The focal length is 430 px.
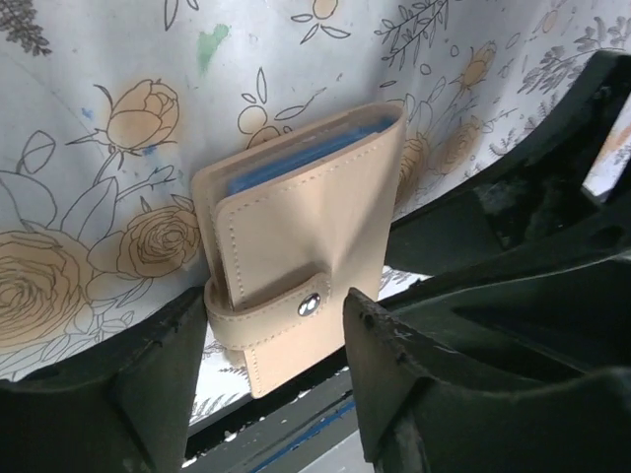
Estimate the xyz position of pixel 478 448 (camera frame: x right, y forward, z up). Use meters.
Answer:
(0.019, 0.052, -0.025)

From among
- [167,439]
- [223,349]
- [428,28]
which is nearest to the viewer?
[167,439]

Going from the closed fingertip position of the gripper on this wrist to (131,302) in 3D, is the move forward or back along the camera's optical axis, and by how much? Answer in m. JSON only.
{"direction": "back", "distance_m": 0.019}

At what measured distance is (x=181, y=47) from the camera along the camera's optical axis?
96mm

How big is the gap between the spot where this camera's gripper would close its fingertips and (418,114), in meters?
0.092

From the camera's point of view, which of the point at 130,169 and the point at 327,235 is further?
the point at 327,235

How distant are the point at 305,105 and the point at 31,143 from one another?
0.076 m

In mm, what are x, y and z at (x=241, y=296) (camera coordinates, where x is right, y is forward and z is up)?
(-24, 134, -19)

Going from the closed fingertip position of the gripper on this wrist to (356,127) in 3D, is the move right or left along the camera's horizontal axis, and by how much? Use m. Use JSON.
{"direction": "right", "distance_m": 0.029}

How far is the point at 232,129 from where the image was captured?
0.388 ft

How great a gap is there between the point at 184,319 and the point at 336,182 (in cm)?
6.0

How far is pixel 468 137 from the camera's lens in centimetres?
20.9

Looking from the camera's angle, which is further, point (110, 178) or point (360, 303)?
point (360, 303)

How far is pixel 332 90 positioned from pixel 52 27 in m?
0.080

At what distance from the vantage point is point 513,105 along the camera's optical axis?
0.219 meters

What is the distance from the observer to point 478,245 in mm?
193

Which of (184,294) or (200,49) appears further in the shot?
(184,294)

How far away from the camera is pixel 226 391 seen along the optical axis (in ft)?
0.653

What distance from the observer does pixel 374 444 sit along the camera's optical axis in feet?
0.291

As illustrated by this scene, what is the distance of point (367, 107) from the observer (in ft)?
0.477

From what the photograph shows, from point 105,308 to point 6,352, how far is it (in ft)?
0.092

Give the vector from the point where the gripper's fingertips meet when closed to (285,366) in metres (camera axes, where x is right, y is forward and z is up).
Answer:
(0.003, 0.029, -0.034)

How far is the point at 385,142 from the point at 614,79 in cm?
9.0

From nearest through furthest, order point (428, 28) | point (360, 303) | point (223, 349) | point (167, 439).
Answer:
point (167, 439), point (360, 303), point (428, 28), point (223, 349)

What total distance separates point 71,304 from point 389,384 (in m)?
0.092

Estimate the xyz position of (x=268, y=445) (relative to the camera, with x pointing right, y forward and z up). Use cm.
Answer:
(-3.1, 27.0, -13.6)

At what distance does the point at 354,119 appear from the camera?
5.58 inches
